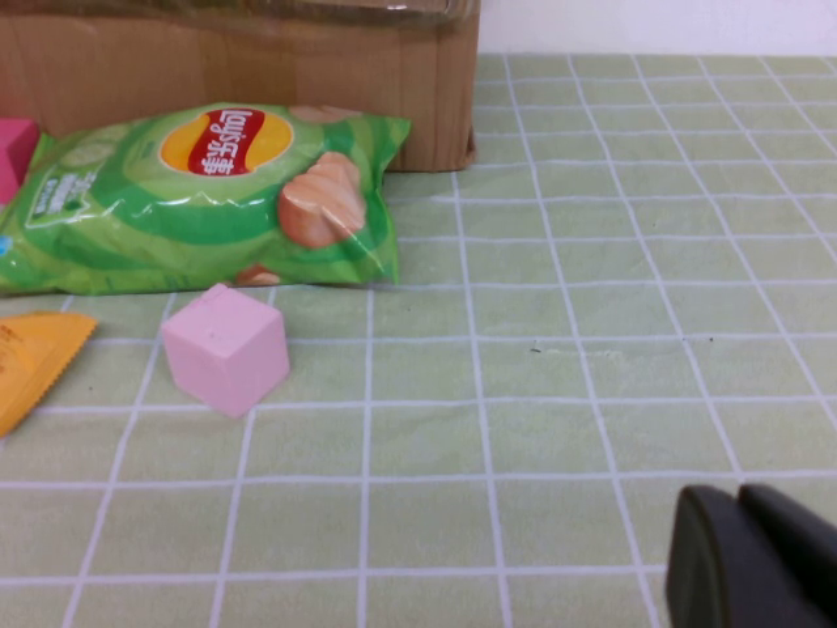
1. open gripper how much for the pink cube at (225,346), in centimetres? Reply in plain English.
A gripper closing on the pink cube at (225,346) needs an opening of about 5.5 cm.
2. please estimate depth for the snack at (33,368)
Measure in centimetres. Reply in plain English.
The camera sees the snack at (33,368) at a depth of 33.3 cm.
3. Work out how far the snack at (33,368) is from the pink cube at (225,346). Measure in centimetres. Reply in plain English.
Taking depth into account, the snack at (33,368) and the pink cube at (225,346) are 8.5 cm apart.
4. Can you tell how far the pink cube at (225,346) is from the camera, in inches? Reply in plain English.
Measured from the camera, the pink cube at (225,346) is 12.5 in away.
